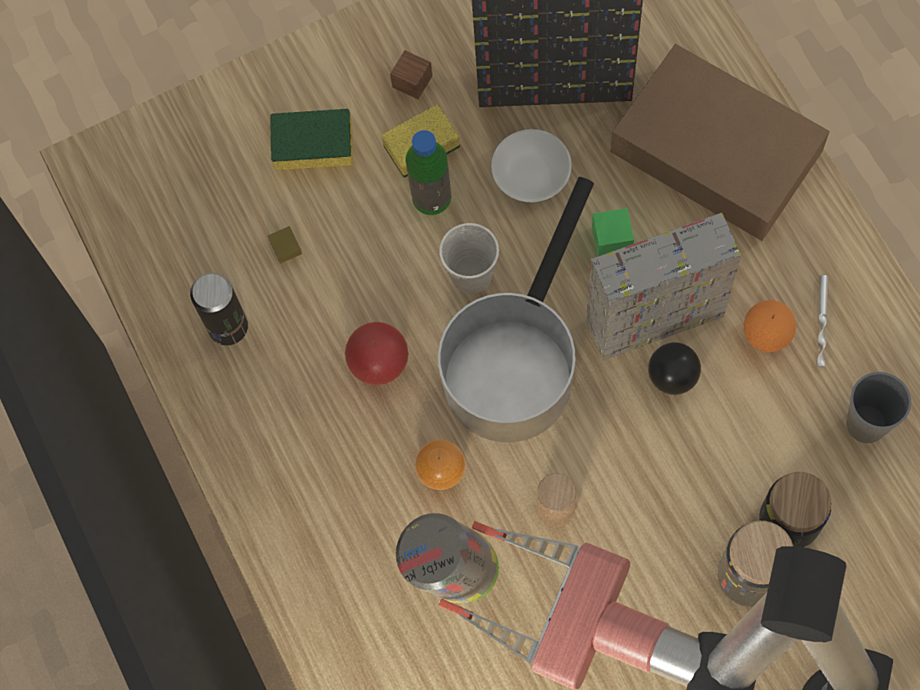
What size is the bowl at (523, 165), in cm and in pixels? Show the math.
True size ≈ 10.6 cm
Edge pixels: (491, 165), (571, 165)
Apparent size = 571 - 491 = 80 px
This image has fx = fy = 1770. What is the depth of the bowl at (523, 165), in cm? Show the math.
Distance from the camera = focal length × true size / apparent size = 1770 × 10.6 / 80 = 234.5 cm
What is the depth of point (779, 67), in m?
3.217
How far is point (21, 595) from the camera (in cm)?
295.5
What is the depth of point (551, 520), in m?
2.182
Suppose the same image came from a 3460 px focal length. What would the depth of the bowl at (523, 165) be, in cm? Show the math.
Distance from the camera = focal length × true size / apparent size = 3460 × 10.6 / 80 = 458.4 cm
